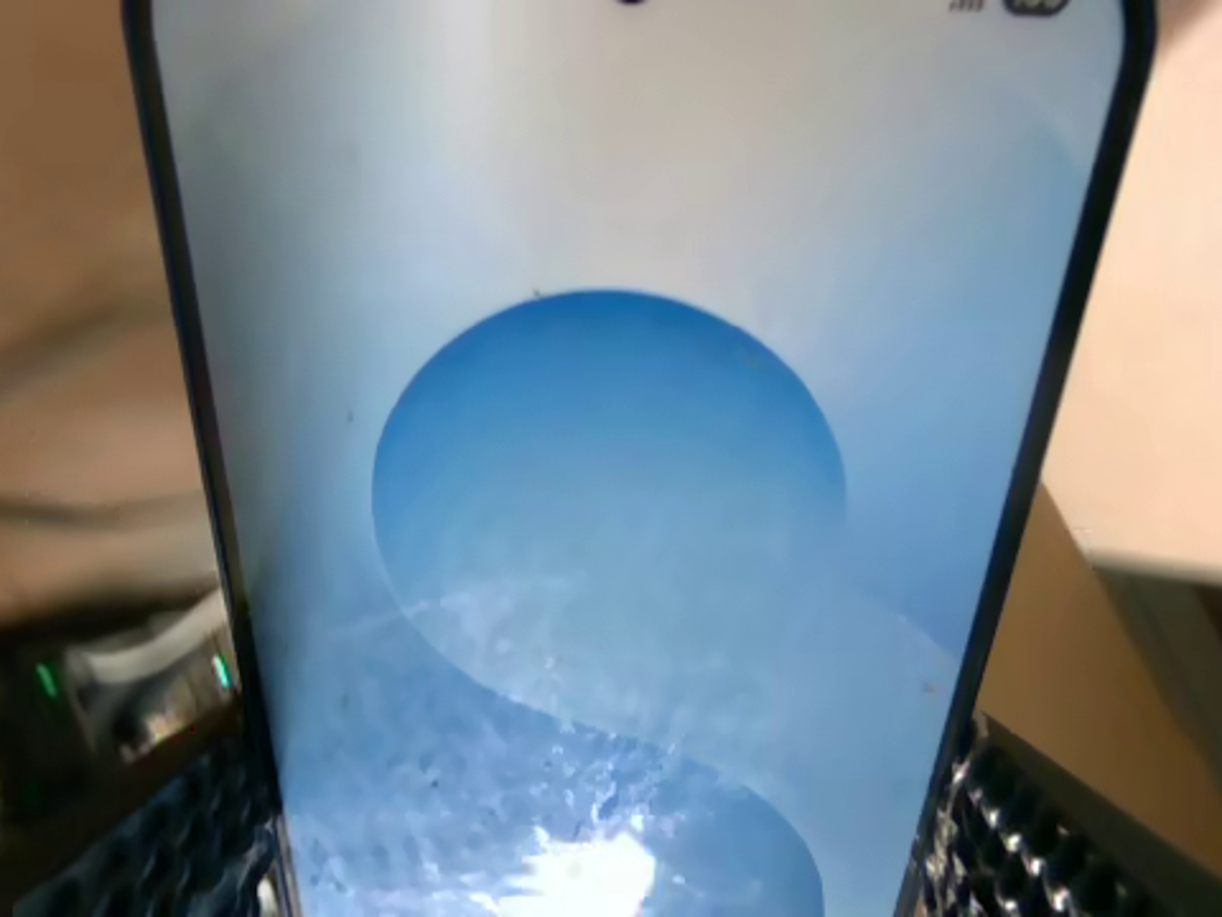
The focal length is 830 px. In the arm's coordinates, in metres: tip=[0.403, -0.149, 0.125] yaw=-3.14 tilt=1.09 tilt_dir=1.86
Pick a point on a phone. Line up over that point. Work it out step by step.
Phone: pixel (635, 263)
Spot straight below the gripper: (601, 751)
Gap right in the picture ≈ 0.025 m
Gap up in the picture ≈ 0.028 m
Picture right, in the arm's axes = (cos(yaw), sin(yaw)) = (cos(-3.14), sin(-3.14)) = (-1.000, -0.002)
Picture up, in the arm's axes = (-sin(yaw), cos(yaw)) = (0.002, -1.000)
Move = gap right × picture right + gap up × picture up = 0.025 × (-1.000, -0.002) + 0.028 × (0.002, -1.000) = (-0.025, -0.028) m
Target = tip + move = (0.403, -0.149) + (-0.025, -0.028) = (0.378, -0.177) m
Length of the move = √((-0.025)² + (-0.028)²) = 0.038 m
Lined up before the move (within 0.02 m)? 0.038 ≥ 0.02, so no
